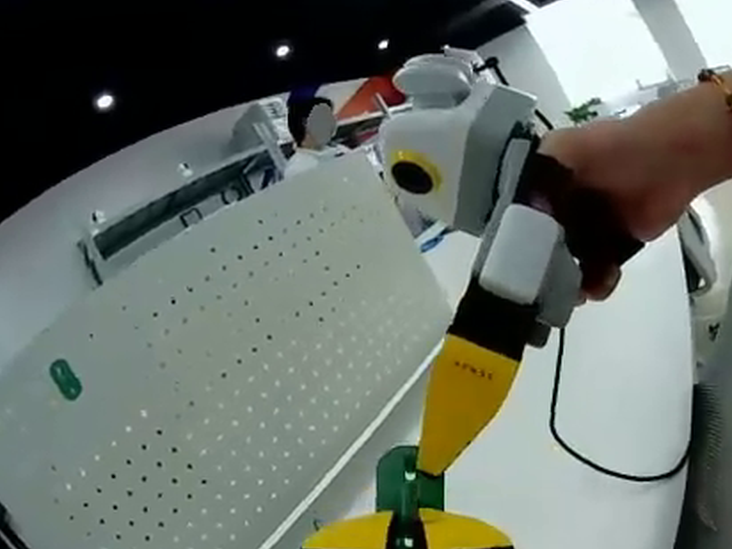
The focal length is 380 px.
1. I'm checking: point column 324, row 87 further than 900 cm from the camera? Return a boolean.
false
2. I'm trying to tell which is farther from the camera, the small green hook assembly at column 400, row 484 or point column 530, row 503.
point column 530, row 503
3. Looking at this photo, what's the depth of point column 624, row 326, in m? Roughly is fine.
about 0.41 m
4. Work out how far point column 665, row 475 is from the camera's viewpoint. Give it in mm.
about 198 mm
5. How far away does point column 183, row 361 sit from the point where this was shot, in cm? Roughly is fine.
about 38 cm
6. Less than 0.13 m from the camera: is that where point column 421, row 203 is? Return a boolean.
false
